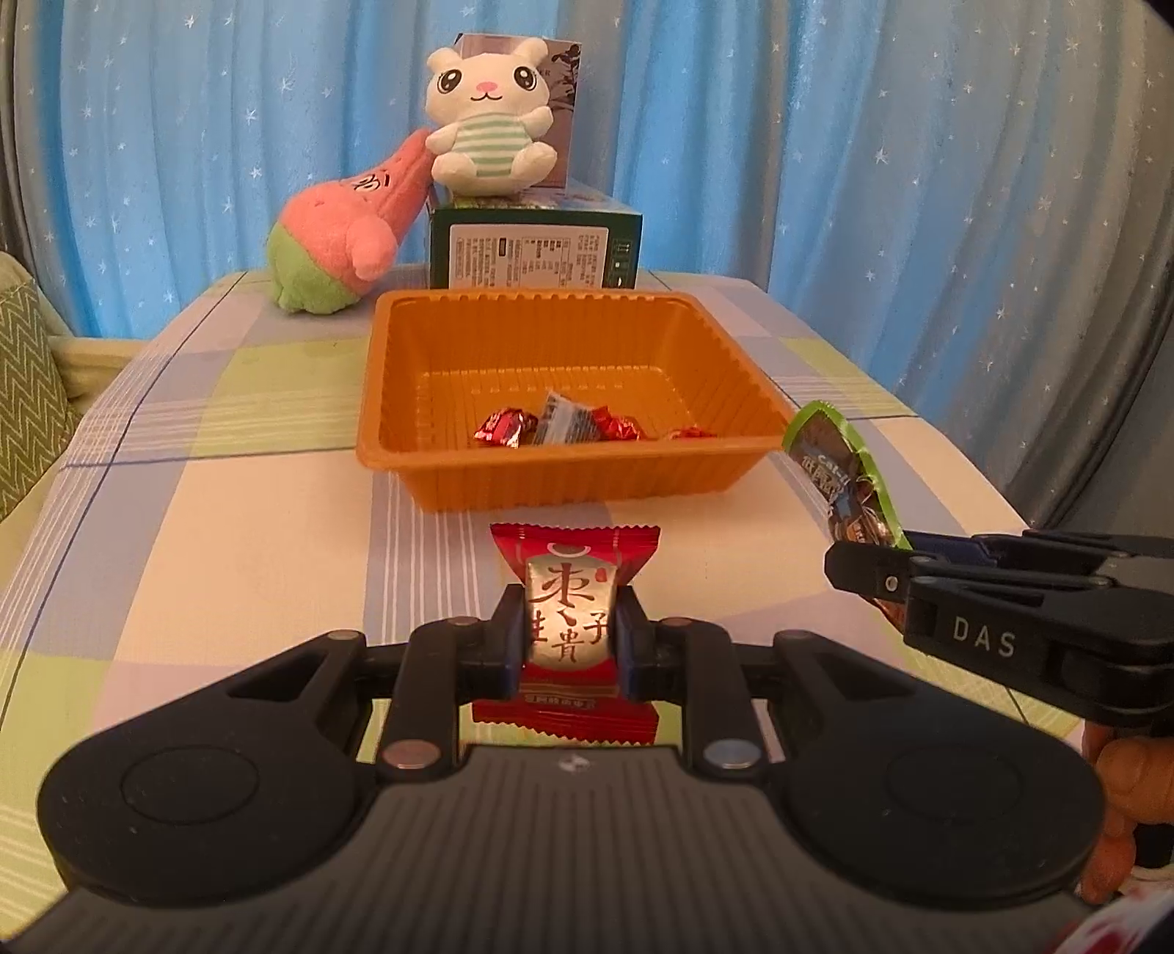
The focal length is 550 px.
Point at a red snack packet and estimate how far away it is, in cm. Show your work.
Location: (507, 428)
Opposite edges: (481, 425), (534, 429)
Size in pixels = sqrt((534 - 481)^2 + (429 - 425)^2) = 53 px
Real size: about 3.7 cm
Depth = focal length * real size / size in pixels = 550 * 3.7 / 53 = 38.4 cm
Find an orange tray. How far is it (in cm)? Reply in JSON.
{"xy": [450, 359], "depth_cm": 44.1}
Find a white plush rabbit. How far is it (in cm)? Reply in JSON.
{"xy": [486, 100], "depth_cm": 43.1}
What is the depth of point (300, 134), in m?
0.679
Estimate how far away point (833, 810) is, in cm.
4.6
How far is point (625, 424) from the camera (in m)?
0.385
